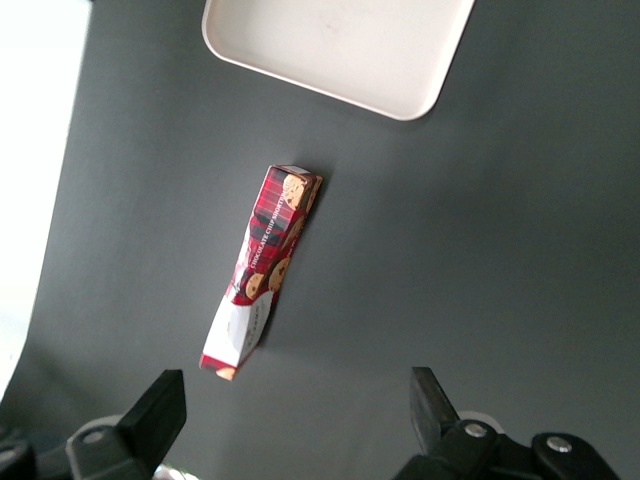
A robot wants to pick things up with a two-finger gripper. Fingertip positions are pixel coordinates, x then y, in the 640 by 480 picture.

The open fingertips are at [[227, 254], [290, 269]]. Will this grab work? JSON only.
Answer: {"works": true}

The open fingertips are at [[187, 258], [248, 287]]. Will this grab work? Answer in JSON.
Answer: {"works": false, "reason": "finger_hits_object"}

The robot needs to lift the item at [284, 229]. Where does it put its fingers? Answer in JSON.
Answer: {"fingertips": [[222, 262], [285, 286]]}

